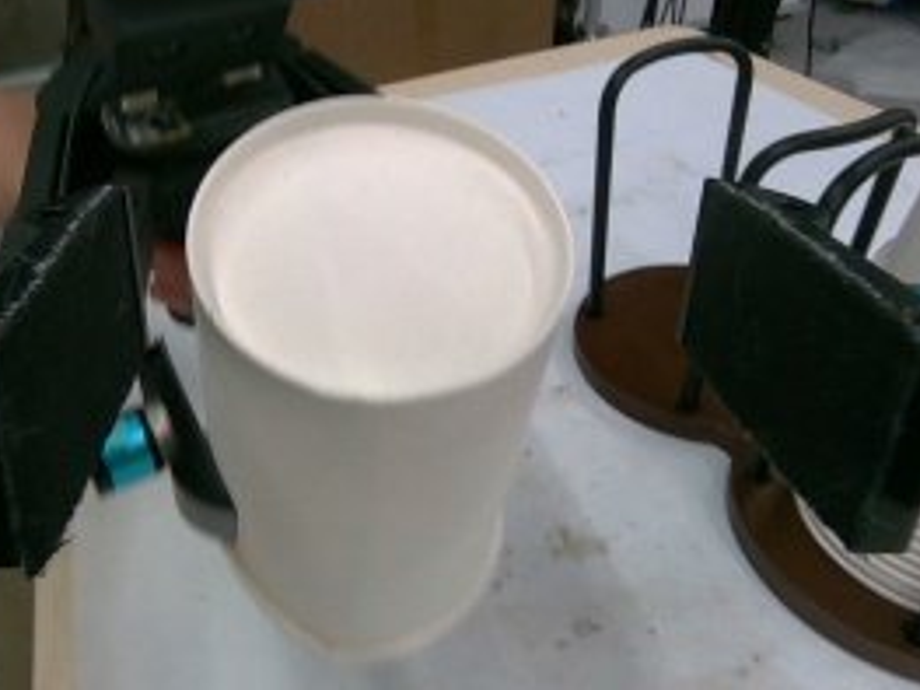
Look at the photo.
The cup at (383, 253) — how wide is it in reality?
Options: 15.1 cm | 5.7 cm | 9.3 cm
5.7 cm
